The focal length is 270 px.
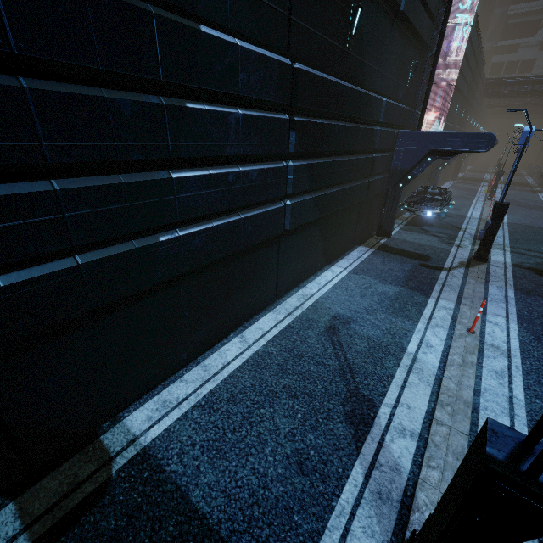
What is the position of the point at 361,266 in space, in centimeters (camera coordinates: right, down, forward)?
(356, -19, 1081)

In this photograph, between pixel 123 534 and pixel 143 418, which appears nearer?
pixel 123 534

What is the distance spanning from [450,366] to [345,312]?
9.05ft

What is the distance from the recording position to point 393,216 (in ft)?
44.8

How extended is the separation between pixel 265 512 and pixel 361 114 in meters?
10.1

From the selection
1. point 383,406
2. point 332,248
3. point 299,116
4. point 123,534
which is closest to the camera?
point 123,534

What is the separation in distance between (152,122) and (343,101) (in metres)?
5.93

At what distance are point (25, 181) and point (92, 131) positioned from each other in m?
0.91

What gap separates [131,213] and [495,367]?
805 centimetres

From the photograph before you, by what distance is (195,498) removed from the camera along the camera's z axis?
3793mm

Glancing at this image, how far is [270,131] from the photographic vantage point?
18.1ft

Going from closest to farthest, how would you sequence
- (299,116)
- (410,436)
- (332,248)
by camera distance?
(410,436), (299,116), (332,248)

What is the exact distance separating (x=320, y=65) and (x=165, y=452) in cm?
865

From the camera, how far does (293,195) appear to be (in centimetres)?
729

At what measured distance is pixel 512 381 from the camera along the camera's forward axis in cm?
585

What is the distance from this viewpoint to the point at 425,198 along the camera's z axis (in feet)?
51.6

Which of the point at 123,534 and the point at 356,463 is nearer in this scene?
the point at 123,534

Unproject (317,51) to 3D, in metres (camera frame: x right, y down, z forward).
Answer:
(1.08, -5.13, 6.32)

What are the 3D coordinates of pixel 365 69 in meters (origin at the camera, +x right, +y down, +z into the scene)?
(2.92, -6.27, 8.45)

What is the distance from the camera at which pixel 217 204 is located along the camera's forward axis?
4.98 m

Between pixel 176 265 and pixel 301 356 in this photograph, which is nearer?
pixel 176 265

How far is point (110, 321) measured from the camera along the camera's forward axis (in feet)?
13.9

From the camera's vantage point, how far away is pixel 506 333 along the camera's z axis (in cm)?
734
